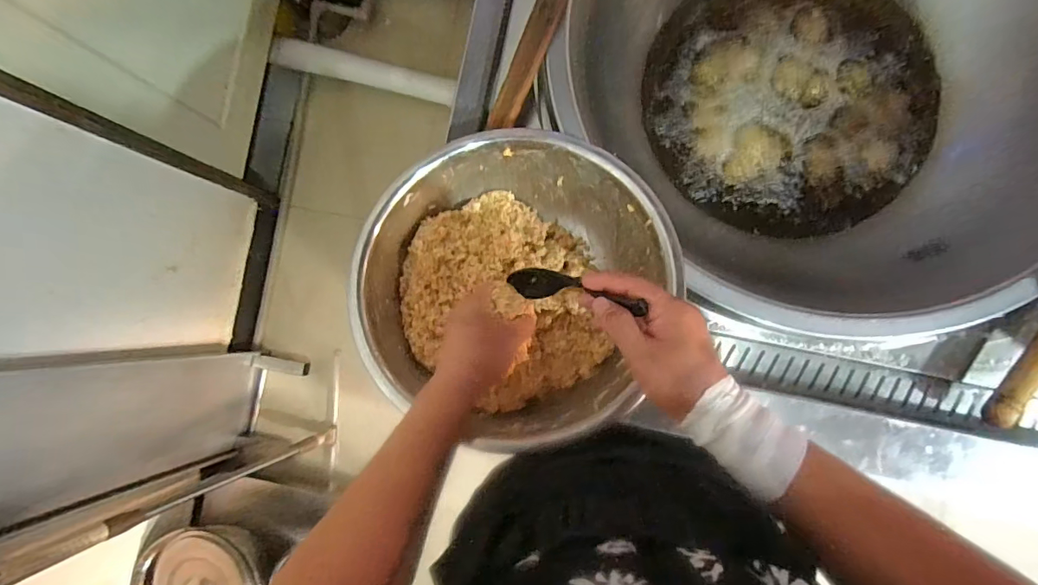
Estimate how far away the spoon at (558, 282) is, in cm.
45.4
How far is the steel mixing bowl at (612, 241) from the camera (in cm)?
60.0
